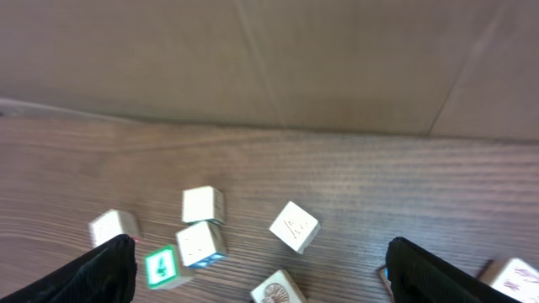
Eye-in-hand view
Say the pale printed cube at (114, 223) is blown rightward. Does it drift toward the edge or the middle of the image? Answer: The middle
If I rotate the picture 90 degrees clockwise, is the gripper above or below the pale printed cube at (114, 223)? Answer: Below
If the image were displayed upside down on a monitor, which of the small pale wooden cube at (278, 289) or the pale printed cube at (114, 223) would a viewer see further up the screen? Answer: The small pale wooden cube
